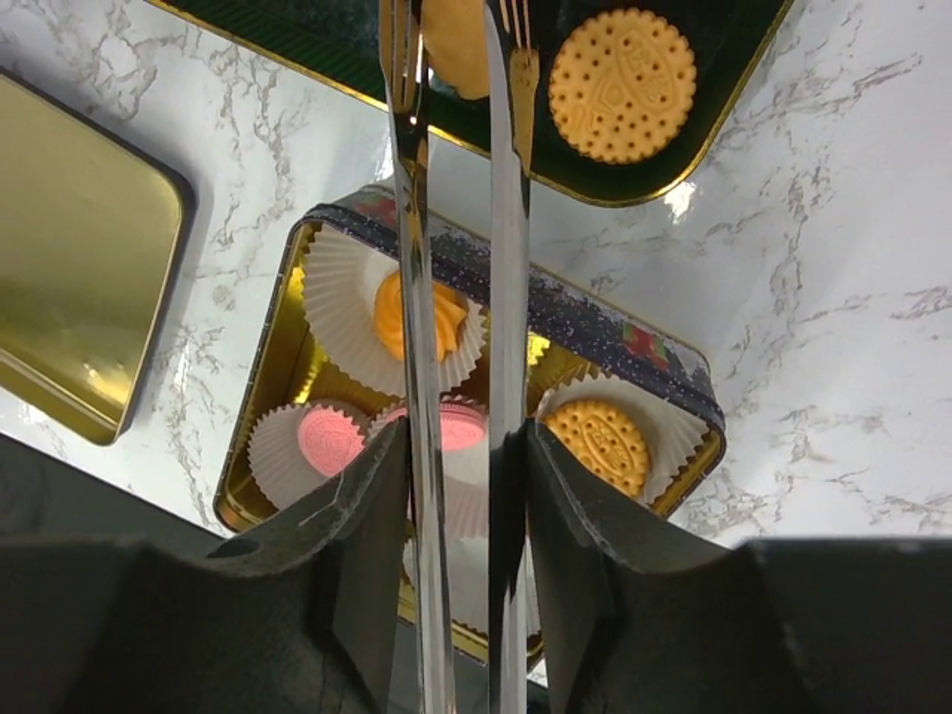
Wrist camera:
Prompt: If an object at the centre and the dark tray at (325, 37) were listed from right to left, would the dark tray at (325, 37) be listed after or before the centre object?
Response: After

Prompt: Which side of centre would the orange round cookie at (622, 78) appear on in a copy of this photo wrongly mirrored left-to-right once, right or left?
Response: Left

